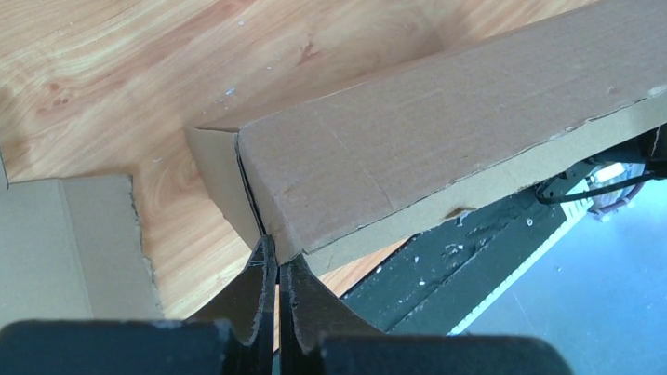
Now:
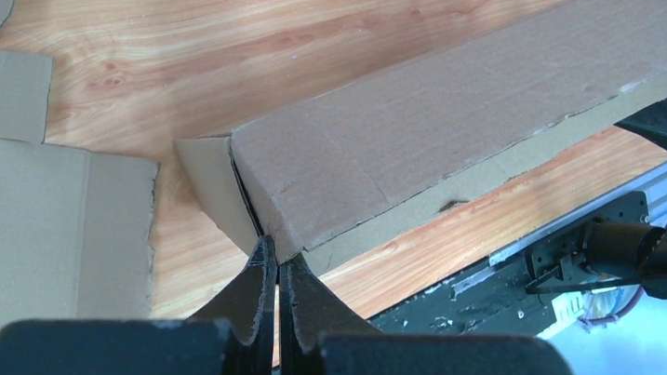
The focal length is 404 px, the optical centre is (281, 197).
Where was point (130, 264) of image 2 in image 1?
[134, 275]
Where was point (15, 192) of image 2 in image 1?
[1, 237]
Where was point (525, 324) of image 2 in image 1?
[535, 230]
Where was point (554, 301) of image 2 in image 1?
[563, 203]
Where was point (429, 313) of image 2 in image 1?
[438, 243]
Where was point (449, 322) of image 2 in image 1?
[460, 247]
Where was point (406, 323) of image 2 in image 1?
[417, 259]
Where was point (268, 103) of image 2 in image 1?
[227, 80]
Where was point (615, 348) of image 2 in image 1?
[629, 228]
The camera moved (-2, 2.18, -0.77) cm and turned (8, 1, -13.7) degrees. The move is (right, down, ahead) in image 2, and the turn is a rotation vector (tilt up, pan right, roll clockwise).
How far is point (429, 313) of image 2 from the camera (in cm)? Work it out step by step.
Same point in image 1: (438, 243)
Lens distortion: small
Without the rotation = (438, 243) rotated by (-8, -1, 13.7) degrees = (412, 337)
Shift in y = 337 - 313 = 24 px
Pixels from centre = 337 - 197 = 140 px
Depth = (focal length * move down - pixels from centre * move ahead) / shift = (404 * 2.18 - 140 * (-0.77)) / 24 = (880.72 - (-107.8)) / 24 = 988.52 / 24 = 41.2 cm
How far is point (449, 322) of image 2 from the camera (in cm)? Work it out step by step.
Same point in image 1: (460, 247)
Lens distortion: small
Without the rotation = (460, 247) rotated by (-8, -1, 13.7) degrees = (434, 346)
Shift in y = 346 - 322 = 24 px
Pixels from centre = 346 - 197 = 149 px
Depth = (focal length * move down - pixels from centre * move ahead) / shift = (404 * 2.18 - 149 * (-0.77)) / 24 = (880.72 - (-114.73)) / 24 = 995.45 / 24 = 41.5 cm
